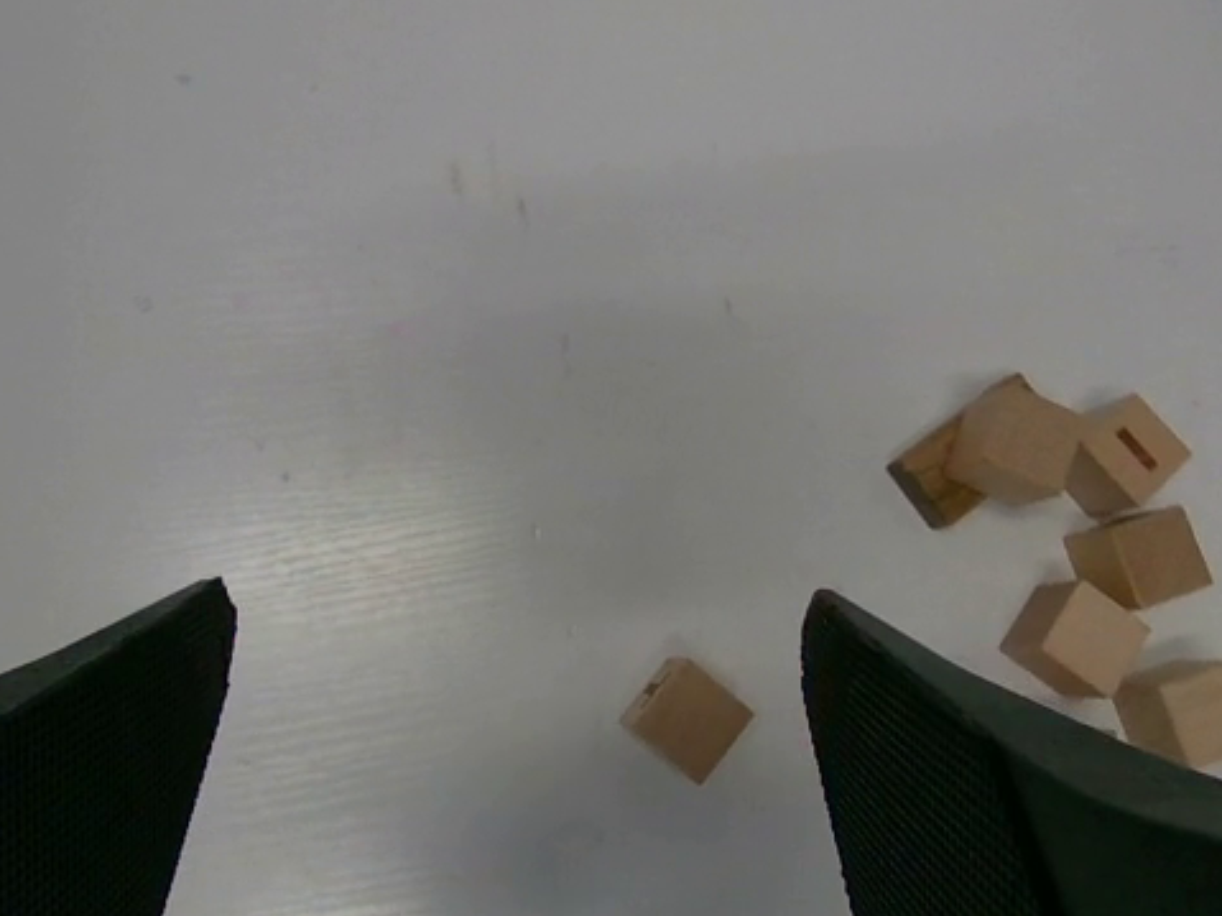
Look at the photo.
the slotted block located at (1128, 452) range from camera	13.8 in
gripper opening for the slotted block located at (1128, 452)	1.6 in
